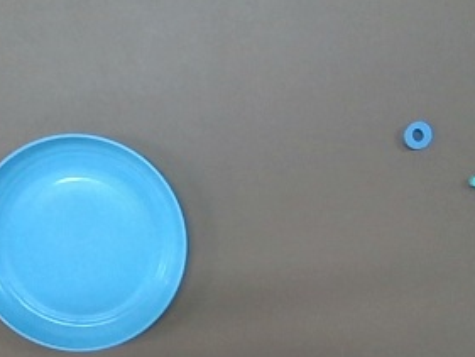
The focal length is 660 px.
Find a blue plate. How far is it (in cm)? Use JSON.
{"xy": [75, 241], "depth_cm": 60.5}
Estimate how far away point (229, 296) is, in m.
0.62
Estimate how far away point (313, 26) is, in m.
0.58
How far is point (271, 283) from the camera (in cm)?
61.8
